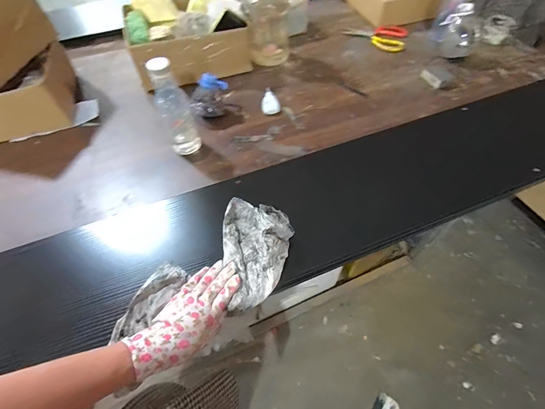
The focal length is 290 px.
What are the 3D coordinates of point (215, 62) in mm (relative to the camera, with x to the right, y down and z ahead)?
(-156, -390, 805)

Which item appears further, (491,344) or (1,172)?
(491,344)

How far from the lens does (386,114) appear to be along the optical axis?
0.736 metres

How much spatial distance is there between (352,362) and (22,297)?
111.2cm

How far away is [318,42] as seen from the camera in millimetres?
927

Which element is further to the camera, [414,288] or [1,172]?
[414,288]

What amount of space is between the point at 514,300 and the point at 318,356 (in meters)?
0.883

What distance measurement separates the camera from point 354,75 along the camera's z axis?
827 millimetres

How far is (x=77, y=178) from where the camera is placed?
2.156ft

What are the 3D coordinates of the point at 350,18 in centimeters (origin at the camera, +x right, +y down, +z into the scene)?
(26.7, -63.8, 100.5)

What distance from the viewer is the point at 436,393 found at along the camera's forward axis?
3.557 feet

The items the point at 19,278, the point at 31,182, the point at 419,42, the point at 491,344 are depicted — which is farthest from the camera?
the point at 491,344

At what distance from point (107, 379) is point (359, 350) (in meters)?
1.069

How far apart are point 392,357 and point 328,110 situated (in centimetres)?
98.6

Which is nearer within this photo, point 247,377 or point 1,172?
point 1,172

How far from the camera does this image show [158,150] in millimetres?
682

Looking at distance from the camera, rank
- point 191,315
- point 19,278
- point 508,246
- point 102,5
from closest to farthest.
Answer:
1. point 191,315
2. point 19,278
3. point 102,5
4. point 508,246

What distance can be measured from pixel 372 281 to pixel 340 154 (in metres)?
0.825

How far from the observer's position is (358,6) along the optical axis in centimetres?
102.9

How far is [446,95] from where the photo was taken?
2.526ft

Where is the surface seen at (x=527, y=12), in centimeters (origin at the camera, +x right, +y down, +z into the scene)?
(143.1, -107.5, 164.6)

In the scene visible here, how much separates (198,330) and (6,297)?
0.347 meters

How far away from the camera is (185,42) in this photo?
0.738m
